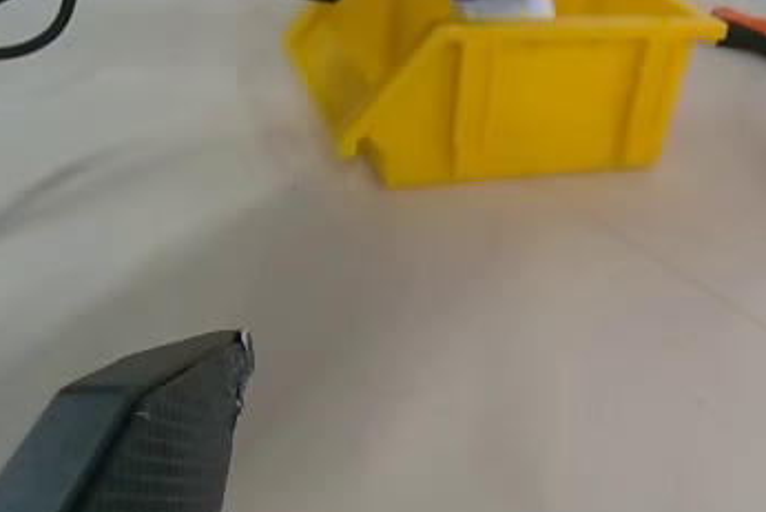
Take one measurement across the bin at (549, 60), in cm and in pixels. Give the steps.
Real size ≈ 19.2 cm
Edges: (304, 80), (688, 49)
Apparent size = sqrt((688 - 304)^2 + (80 - 49)^2) = 385 px
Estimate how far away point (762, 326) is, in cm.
36.3
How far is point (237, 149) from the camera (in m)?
0.426
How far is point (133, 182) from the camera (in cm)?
38.7
